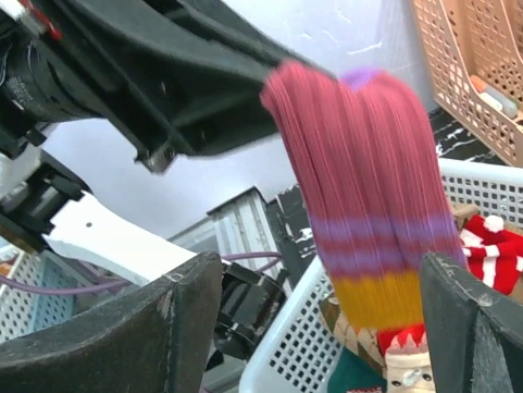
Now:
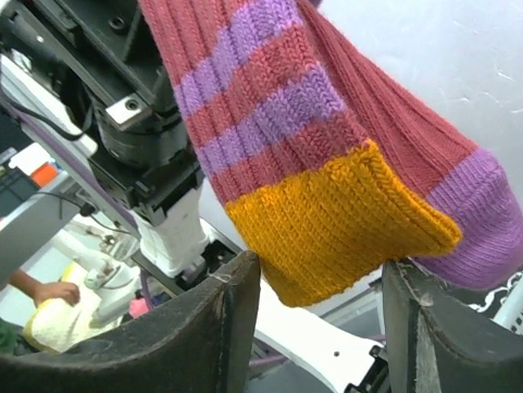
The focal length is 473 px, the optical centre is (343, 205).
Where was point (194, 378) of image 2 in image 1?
on the gripper
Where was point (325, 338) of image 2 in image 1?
[172, 258]
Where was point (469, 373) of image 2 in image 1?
on the gripper
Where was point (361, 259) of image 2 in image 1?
moved
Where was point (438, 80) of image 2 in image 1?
[283, 13]
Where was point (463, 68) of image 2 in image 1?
[307, 4]
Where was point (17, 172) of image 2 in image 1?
out of view
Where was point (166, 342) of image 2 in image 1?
on the gripper
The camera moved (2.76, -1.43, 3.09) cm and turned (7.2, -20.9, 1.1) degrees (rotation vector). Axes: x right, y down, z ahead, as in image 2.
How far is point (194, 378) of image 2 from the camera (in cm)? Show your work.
In image 1: it moves with the camera, so can't triangulate
Depth by eye ≈ 8.5 cm
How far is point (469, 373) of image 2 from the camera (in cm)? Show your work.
In image 1: it moves with the camera, so can't triangulate
Depth by eye ≈ 5.7 cm
